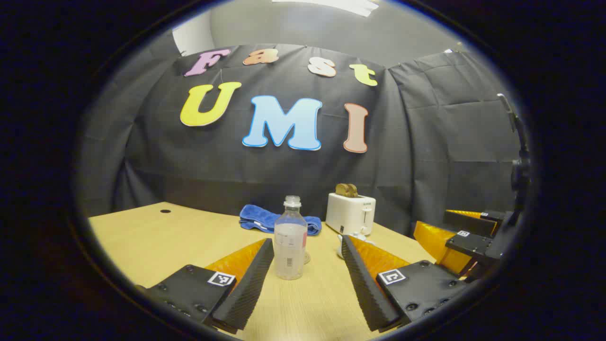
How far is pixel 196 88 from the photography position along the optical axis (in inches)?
25.68

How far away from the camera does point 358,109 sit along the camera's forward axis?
2.403ft

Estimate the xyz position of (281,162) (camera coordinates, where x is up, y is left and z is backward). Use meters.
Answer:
(0.061, 0.103, -0.684)

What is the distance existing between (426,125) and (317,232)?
88.8 cm

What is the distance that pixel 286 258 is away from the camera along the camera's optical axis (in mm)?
252

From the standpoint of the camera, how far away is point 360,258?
9.3cm

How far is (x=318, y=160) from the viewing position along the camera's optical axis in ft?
2.294

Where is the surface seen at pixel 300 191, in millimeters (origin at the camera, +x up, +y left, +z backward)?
(-90, 14, -688)

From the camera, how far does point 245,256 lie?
98 mm

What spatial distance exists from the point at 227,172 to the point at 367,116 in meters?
0.809

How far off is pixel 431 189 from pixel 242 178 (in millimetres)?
948

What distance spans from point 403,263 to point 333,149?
667mm

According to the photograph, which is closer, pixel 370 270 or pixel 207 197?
pixel 370 270

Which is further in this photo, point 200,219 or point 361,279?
point 200,219

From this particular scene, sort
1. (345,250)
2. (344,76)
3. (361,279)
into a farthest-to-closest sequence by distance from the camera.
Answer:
1. (344,76)
2. (345,250)
3. (361,279)

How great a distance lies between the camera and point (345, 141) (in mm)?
712

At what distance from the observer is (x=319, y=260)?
0.362 metres
